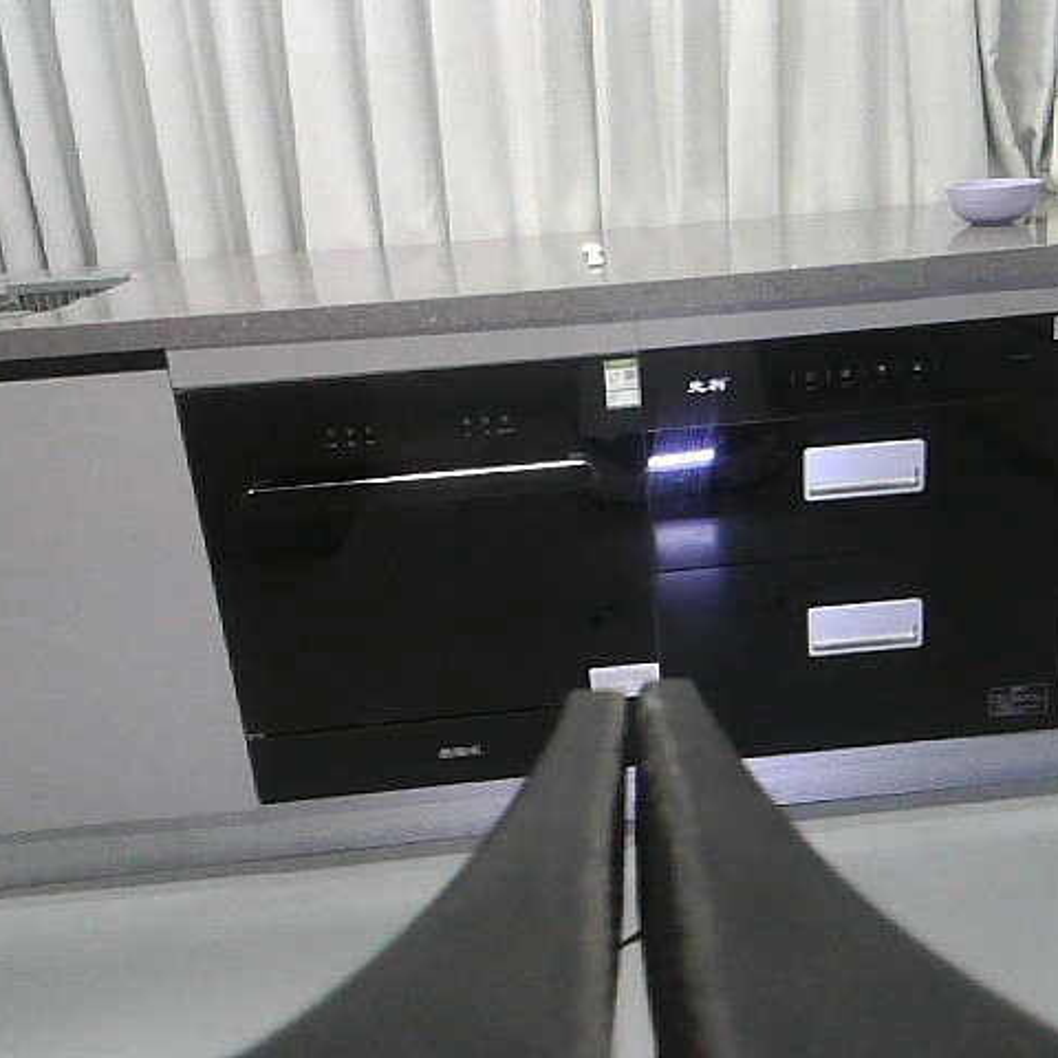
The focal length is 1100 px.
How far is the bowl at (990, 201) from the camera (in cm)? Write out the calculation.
Actual size: about 11.3 cm
Edges: (951, 201), (1034, 201)
Size in pixels = 1034 - 951 = 83 px
Distance from the camera = focal length * actual size / size in pixels = 1100 * 11.3 / 83 = 149.8 cm
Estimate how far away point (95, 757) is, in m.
1.546
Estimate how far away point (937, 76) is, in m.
1.937
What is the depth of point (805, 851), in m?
0.084
